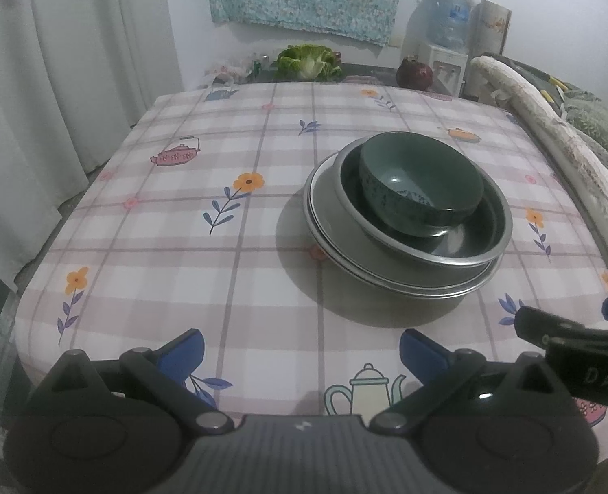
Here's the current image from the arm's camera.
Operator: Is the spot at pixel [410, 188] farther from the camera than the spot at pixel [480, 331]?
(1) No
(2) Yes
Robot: 2
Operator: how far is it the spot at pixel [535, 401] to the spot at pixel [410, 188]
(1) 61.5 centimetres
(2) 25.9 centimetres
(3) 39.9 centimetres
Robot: 2
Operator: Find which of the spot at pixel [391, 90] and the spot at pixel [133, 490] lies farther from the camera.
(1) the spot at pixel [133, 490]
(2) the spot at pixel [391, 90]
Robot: 2
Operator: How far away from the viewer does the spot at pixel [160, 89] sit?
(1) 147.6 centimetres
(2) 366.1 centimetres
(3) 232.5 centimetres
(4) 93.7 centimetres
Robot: 1
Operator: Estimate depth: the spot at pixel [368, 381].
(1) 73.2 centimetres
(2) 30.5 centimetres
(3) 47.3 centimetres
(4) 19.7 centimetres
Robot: 4
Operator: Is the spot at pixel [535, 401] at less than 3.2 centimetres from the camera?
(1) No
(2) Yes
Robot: 1
